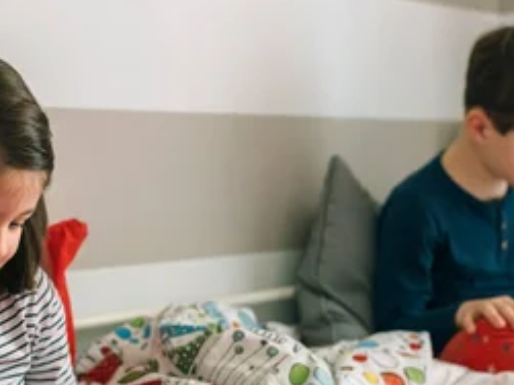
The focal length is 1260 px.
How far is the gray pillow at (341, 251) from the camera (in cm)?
227.0
